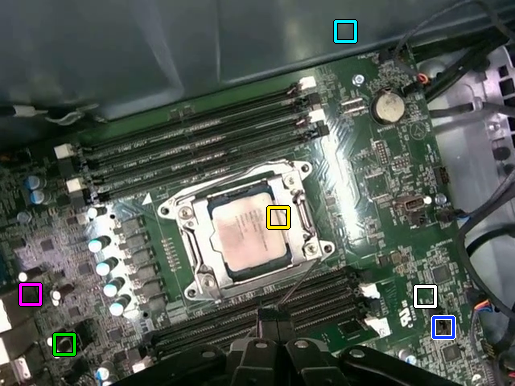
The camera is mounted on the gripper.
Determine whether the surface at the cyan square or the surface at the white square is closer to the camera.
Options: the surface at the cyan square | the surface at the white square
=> the surface at the cyan square
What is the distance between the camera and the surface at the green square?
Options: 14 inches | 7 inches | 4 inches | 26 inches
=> 7 inches
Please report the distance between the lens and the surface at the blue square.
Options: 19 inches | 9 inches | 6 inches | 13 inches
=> 9 inches
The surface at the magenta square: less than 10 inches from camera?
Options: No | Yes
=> Yes
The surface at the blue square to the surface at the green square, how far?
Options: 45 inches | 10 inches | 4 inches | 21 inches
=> 10 inches
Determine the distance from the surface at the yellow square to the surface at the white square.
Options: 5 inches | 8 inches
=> 5 inches
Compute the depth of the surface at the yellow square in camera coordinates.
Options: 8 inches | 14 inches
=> 8 inches
